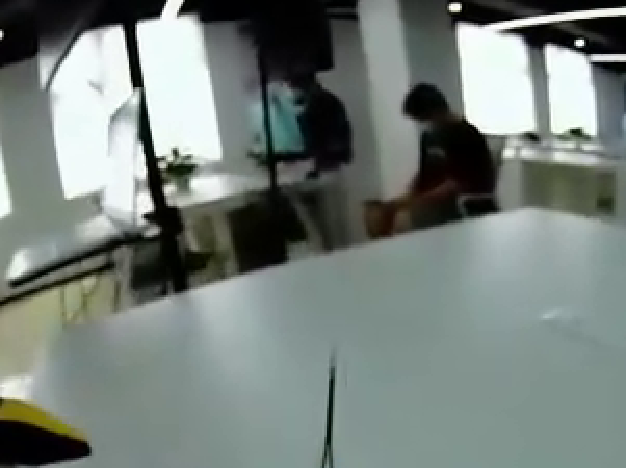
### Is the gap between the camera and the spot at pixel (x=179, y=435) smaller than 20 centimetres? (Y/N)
N

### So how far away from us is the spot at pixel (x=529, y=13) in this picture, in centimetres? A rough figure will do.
That's 409 centimetres.

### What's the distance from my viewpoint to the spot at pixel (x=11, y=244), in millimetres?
Close to 3462 millimetres.

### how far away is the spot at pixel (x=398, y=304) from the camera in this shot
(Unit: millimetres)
Close to 556 millimetres.

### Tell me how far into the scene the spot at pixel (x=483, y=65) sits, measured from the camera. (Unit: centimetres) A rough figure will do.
About 457 centimetres from the camera.

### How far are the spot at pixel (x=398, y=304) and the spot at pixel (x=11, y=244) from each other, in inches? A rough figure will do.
That's roughly 163 inches.

